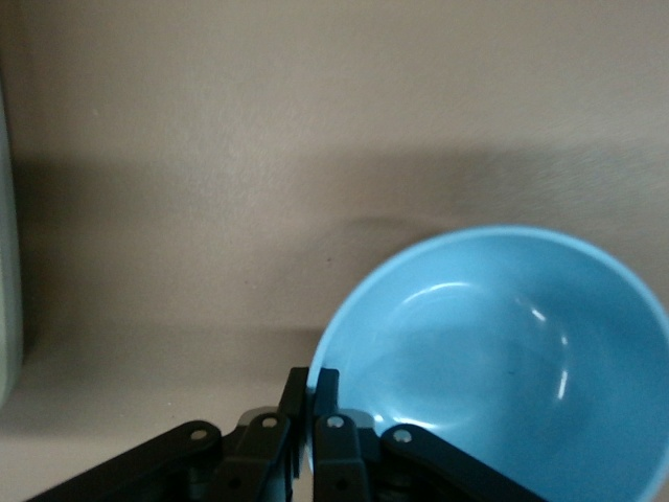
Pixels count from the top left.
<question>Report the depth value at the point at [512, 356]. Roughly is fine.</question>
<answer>7 in.</answer>
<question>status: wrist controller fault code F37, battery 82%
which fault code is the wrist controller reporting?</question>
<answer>Fault code F37</answer>
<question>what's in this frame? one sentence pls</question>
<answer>A black gripper is at the rim of a shiny light blue bowl on a plain beige surface, with the edge of a pale object showing at the left.</answer>
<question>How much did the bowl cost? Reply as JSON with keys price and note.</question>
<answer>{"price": null, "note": "can't tell the price from a photo"}</answer>
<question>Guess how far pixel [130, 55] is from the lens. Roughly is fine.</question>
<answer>7 in.</answer>
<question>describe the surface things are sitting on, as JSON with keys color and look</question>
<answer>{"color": "beige", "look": "plain, with soft shadows across it"}</answer>
